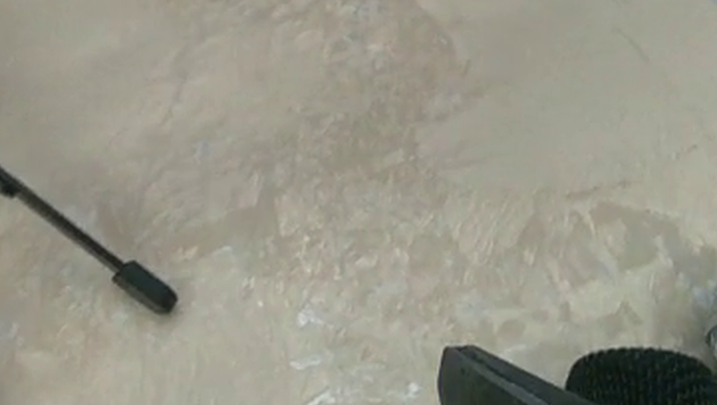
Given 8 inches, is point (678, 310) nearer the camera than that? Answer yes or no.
No
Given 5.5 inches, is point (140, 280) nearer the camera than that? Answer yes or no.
No
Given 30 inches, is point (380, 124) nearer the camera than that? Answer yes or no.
Yes
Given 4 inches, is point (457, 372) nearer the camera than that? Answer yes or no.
No
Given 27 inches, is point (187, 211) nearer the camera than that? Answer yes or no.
Yes
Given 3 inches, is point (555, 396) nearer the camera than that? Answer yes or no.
No
